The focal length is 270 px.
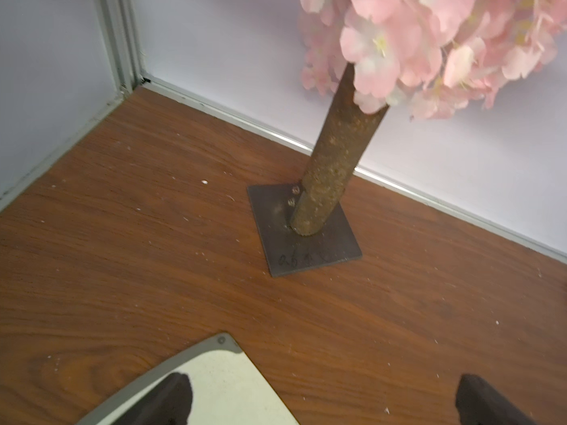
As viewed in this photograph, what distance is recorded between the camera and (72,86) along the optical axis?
422 millimetres

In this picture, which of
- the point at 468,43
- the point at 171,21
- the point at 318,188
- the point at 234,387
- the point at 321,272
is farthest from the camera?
the point at 171,21

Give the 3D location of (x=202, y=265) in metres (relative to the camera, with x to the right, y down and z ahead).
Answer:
(-0.095, 0.061, 0.346)

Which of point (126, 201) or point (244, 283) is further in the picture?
point (126, 201)

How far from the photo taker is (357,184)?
48.9 centimetres

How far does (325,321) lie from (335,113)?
229 mm

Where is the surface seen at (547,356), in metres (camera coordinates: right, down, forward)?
(0.410, 0.210, 0.359)

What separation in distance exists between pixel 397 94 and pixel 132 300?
0.314 metres

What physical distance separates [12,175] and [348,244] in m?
0.432

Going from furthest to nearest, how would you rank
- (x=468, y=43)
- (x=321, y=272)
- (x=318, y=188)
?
(x=321, y=272) > (x=318, y=188) > (x=468, y=43)

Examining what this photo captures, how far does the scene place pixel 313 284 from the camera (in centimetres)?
35.7

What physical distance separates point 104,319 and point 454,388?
1.339 feet

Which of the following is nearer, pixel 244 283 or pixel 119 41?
pixel 244 283

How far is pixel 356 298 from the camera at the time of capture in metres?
0.357

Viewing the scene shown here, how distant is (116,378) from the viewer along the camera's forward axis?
10.64 inches

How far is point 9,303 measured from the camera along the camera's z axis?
292 mm

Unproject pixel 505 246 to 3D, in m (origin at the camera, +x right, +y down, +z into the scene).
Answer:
(0.441, 0.064, 0.476)

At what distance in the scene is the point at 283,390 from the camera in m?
0.284

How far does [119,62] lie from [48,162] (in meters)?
0.181

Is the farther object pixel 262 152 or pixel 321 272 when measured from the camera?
pixel 262 152

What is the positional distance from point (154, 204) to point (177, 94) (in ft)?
0.772

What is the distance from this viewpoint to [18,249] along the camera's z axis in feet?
1.062

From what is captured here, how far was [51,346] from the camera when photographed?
277 millimetres
